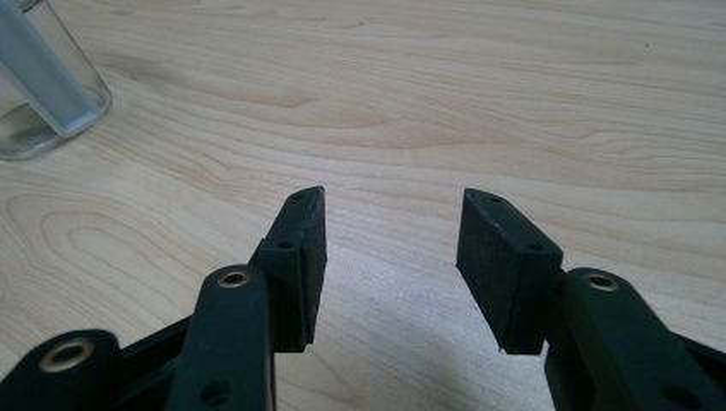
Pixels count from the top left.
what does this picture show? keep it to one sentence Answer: a black two-fingered gripper is held over a light wood-grain surface, with part of a clear glass container in the top left corner.
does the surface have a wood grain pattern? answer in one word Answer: yes
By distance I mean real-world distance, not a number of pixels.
I want to know how far the spot at pixel [261, 175] is from the spot at pixel [553, 173]. Answer: approx 145mm
How far is it from the spot at pixel [495, 112] over to the jar @ [41, 95]? Answer: The distance is about 252mm.
quick check: the spot at pixel [148, 110] or the spot at pixel [560, 115] closer to cam? Answer: The spot at pixel [560, 115] is in front.
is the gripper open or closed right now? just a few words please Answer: it's open
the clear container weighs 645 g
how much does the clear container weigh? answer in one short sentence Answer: the clear container weighs 645 g.
i need the depth for the jar @ [41, 95] Answer: I'd say 204mm.
